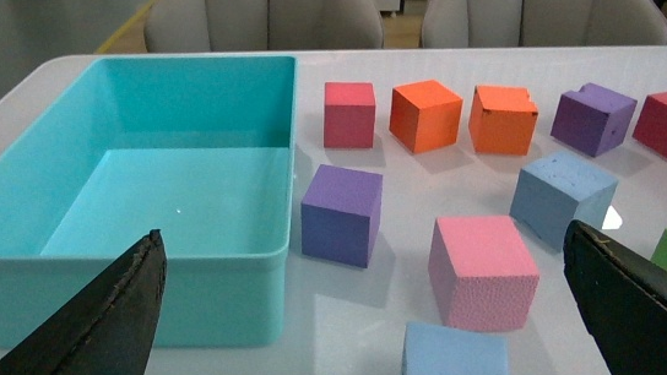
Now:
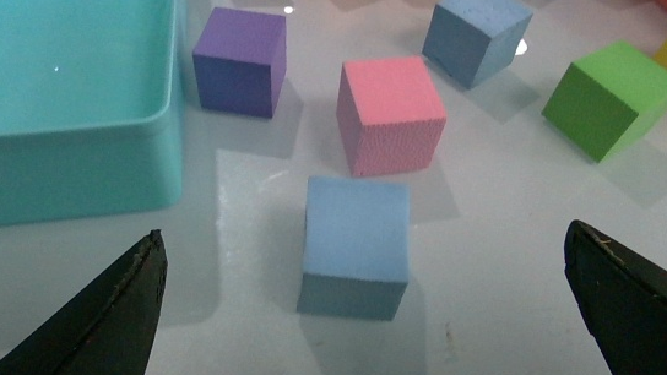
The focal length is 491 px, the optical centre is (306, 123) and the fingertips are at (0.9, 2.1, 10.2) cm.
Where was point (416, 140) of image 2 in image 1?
[509, 296]
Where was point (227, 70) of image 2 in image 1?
[329, 220]
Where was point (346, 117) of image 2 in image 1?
[439, 269]
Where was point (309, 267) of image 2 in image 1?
out of view
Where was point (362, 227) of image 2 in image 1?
out of view
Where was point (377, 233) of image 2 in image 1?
out of view
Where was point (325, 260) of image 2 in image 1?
out of view
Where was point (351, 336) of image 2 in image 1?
out of view
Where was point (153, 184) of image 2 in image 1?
[260, 319]
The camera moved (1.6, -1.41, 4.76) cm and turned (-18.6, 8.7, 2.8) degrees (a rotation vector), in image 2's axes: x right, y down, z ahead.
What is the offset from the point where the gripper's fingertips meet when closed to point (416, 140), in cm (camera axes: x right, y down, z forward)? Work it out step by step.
Same point in image 1: (509, 296)
Lens distortion: small, but the parallax is too slight for a reliable depth
Estimated depth: about 33.3 cm
Right of the camera = (x - centre x) * depth / focal length = (416 - 306) * 33.3 / 491 = 7.5 cm
Down from the camera = (y - centre y) * depth / focal length = (140 - 123) * 33.3 / 491 = 1.2 cm
Offset = (right, down, depth) - fingertips = (7.5, 1.2, 33.3) - (0.9, 2.1, 10.2) = (6.6, -0.9, 23.1) cm
Is that point where the fingertips would close? no
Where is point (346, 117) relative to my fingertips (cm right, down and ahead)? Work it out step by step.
Same point in image 1: (439, 269)
Lens distortion: small, but the parallax is too slight for a reliable depth
Estimated depth: about 35.6 cm
Right of the camera = (x - centre x) * depth / focal length = (346 - 306) * 35.6 / 491 = 2.9 cm
Down from the camera = (y - centre y) * depth / focal length = (117 - 123) * 35.6 / 491 = -0.4 cm
Offset = (right, down, depth) - fingertips = (2.9, -0.4, 35.6) - (0.9, 2.1, 10.2) = (2.0, -2.5, 25.4) cm
Is that point where the fingertips would close? no
